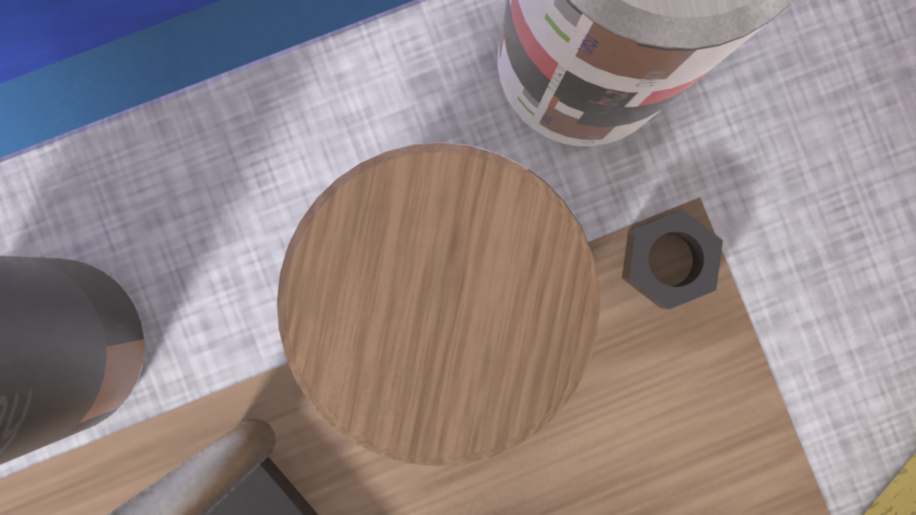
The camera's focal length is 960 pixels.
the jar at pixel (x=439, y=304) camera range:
17.5cm.
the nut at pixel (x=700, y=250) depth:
28.2cm.
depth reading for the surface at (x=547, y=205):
17.6cm.
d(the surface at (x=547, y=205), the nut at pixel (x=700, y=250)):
12.0cm.
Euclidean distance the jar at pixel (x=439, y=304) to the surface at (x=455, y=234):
1.3cm.
